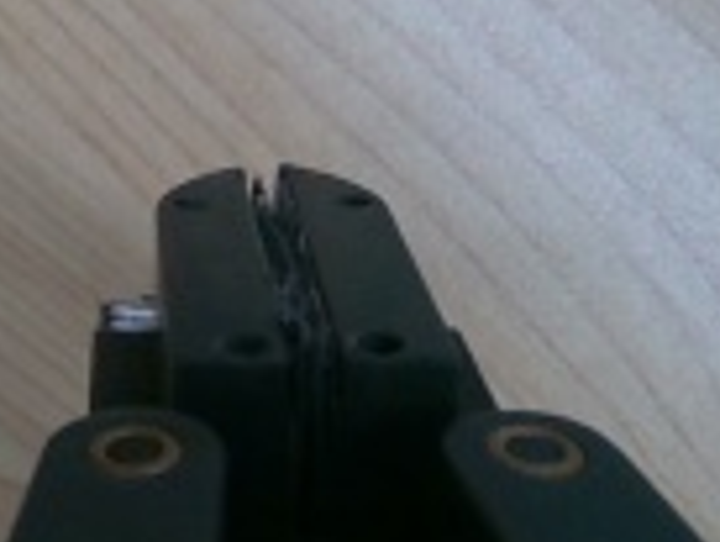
In camera coordinates, the spot at x=601, y=292 has a depth of 189 mm.
When the spot at x=417, y=328 and the spot at x=633, y=13 are compared by distance to the camera, the closer is the spot at x=417, y=328.
From the lens, the spot at x=70, y=244 is about 181 mm away.
The estimated depth of the spot at x=39, y=397 from the camera is 183 mm.
From the viewpoint of this photo, the spot at x=612, y=355 is 190 mm away.
The distance from the camera to the spot at x=81, y=307 is 182 mm.
